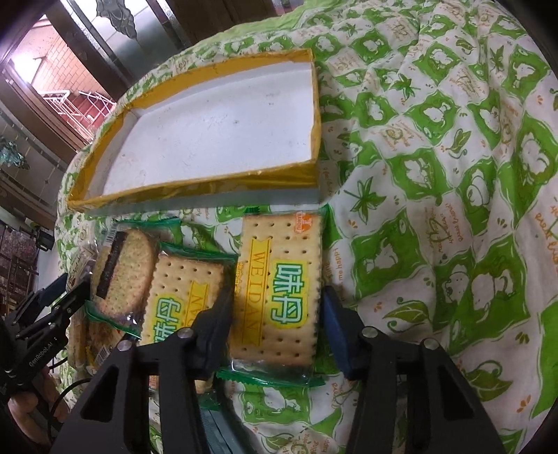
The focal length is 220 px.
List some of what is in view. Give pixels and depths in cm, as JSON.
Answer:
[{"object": "yellow WEIDAN cracker packet", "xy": [279, 290], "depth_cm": 11.0}, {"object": "round biscuit packet", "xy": [122, 272], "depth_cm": 13.0}]

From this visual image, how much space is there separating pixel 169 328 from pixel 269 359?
0.204 feet

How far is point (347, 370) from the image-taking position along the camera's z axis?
0.210ft

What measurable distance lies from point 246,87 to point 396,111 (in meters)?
0.169

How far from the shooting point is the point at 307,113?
170 millimetres

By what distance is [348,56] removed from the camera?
0.580 ft

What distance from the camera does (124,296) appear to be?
0.121m

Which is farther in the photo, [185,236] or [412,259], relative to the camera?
[185,236]

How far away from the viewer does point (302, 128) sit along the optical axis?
165mm

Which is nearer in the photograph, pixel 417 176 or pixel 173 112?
pixel 417 176

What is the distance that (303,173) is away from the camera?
0.352ft

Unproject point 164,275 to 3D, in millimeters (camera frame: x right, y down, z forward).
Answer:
(-72, 26, 122)

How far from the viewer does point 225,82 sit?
0.715 ft

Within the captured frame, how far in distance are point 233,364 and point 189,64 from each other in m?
0.371

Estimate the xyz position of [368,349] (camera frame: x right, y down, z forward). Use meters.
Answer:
(0.034, 0.043, 0.067)

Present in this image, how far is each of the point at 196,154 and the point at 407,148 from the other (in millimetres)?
181

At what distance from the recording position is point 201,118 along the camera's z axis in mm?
207

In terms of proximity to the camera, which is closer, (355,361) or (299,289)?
(355,361)
